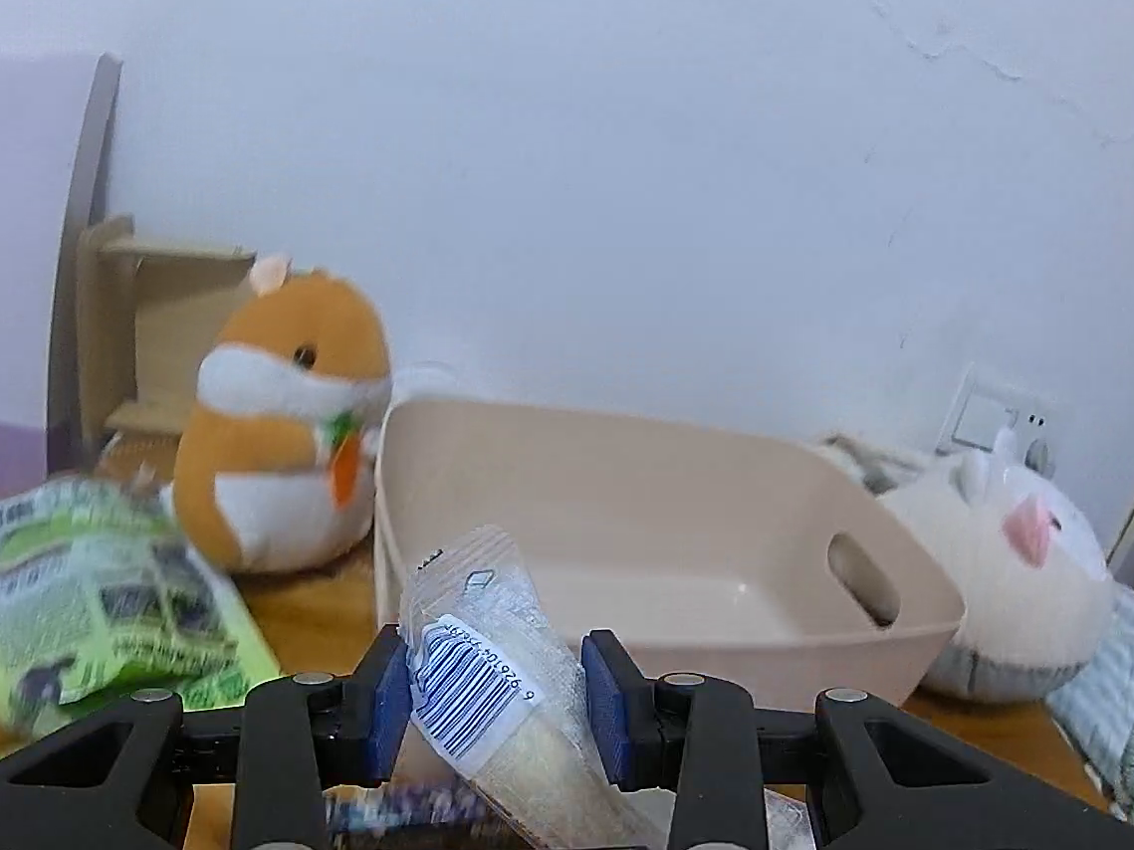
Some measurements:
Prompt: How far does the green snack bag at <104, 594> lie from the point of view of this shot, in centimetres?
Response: 33.2 centimetres

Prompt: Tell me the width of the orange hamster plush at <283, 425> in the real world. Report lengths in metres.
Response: 0.103 metres

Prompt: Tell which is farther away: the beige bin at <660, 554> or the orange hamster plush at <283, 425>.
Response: the beige bin

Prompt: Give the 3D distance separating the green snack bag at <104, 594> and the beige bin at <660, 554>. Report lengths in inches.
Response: 13.7 inches

